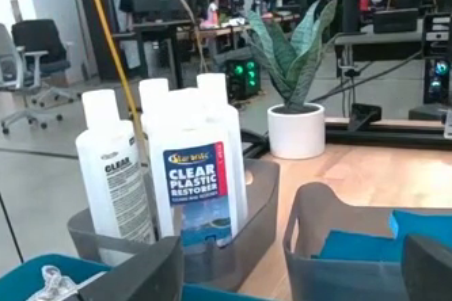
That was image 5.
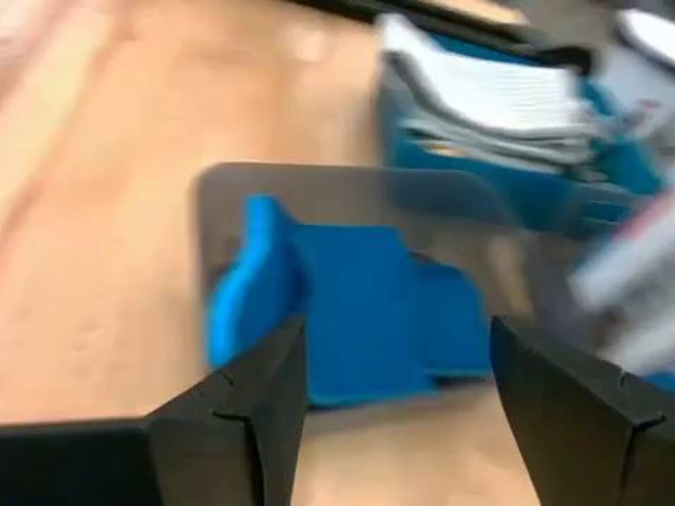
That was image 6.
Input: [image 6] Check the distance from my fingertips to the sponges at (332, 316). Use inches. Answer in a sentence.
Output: Distance from the claw tips to the sponges at (332, 316) is estimated at 5.4in.
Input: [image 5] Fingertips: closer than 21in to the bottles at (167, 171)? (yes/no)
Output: Yes.
